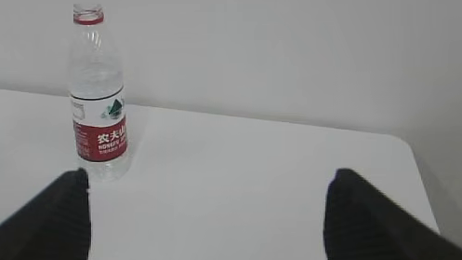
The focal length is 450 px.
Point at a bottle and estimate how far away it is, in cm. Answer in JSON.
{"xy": [97, 85], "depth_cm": 50.7}
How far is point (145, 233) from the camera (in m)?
0.505
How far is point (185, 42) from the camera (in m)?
0.669
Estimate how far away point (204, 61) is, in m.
0.682
